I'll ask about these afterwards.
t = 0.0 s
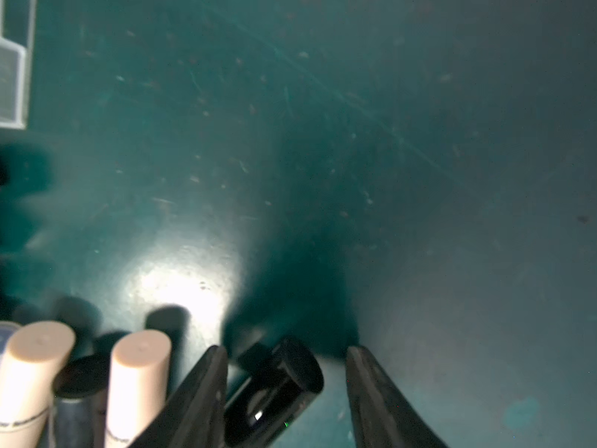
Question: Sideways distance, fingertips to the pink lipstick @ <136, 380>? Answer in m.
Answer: left: 0.051 m

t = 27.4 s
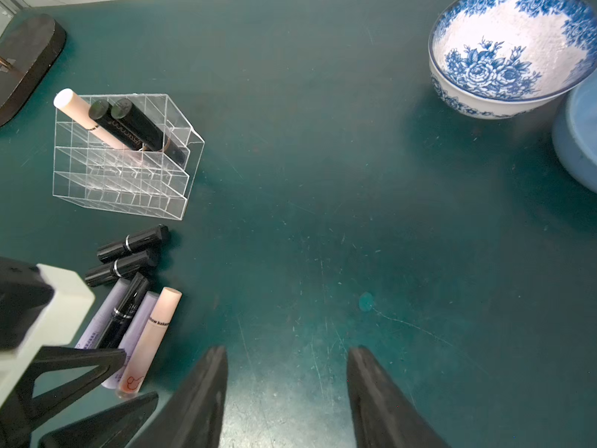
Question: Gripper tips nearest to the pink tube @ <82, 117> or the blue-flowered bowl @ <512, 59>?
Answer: the pink tube

